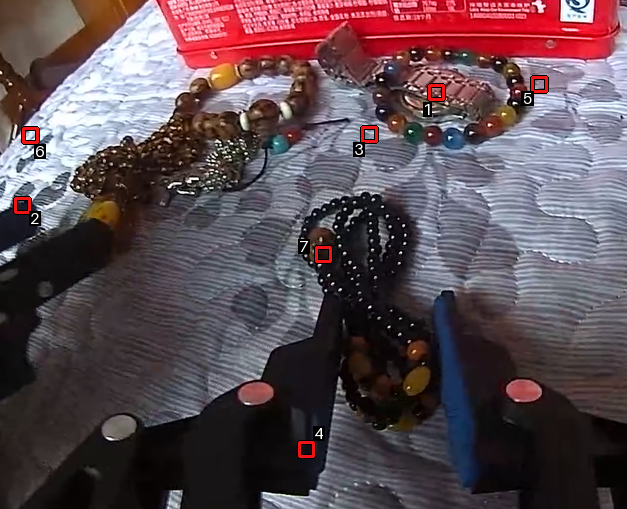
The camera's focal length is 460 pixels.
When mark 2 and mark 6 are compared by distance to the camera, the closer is mark 2.
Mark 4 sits 73mm from the camera.
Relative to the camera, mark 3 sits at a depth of 177mm.
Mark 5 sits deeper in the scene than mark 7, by 22mm.
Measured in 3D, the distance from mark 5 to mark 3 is 75mm.
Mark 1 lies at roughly 168mm from the camera.
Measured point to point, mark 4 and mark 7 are 77mm apart.
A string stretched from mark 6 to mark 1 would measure 286mm.
